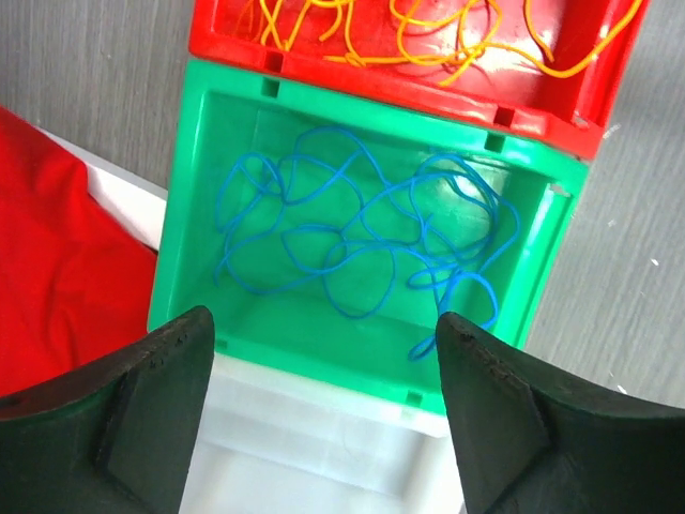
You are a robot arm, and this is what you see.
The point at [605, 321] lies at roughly 268 millimetres from the camera.
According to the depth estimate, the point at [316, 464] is 306 millimetres from the camera.
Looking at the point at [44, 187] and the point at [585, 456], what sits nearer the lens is the point at [585, 456].
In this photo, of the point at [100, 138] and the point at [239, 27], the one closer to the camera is the point at [239, 27].
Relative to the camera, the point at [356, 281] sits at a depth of 273 millimetres.
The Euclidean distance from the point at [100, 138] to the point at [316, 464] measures 246 millimetres.
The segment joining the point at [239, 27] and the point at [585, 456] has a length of 192 millimetres.
